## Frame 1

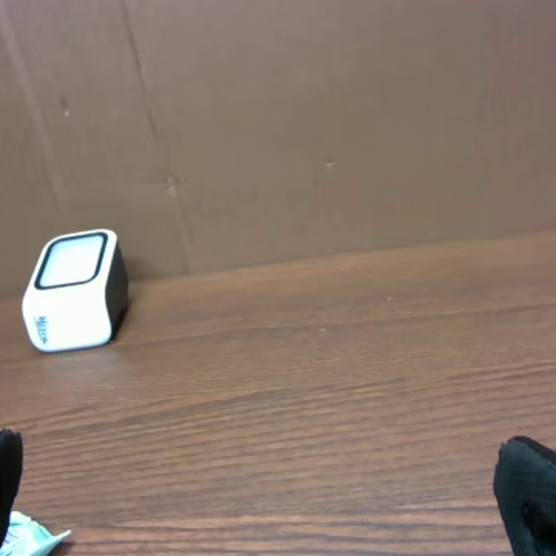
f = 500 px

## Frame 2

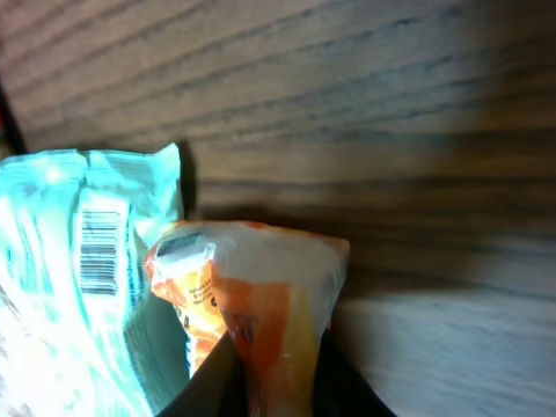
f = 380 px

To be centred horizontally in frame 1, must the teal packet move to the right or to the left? Right
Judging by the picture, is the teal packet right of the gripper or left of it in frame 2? Left
